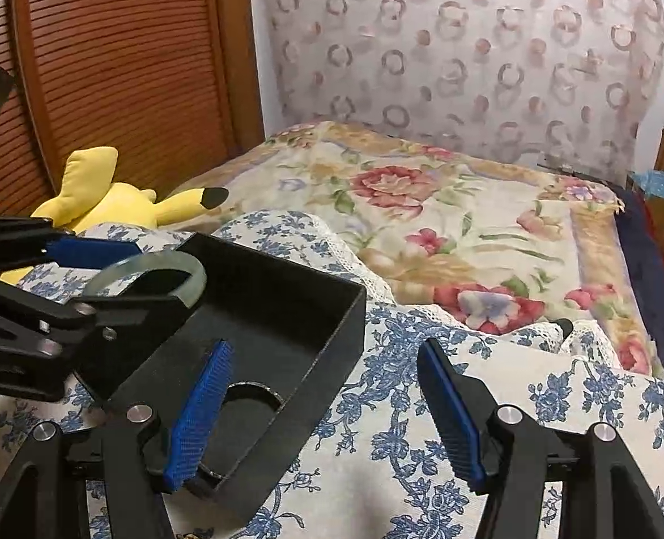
> If I drew a straight line from the box at (303, 323) to the spot at (518, 141), how long would it be in cm? Answer in JSON.
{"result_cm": 190.5}
> Depth check: is the blue-flowered cloth at (439, 498) in front of the box at (303, 323) from the camera's point of view? Answer in JSON.
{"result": true}
> Does the spot at (185, 313) lie beyond 6 cm of the camera? Answer in JSON.
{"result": true}
> What's farther from the viewpoint: the spot at (353, 104) or the spot at (518, 141)? Answer in JSON.
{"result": "spot at (353, 104)"}
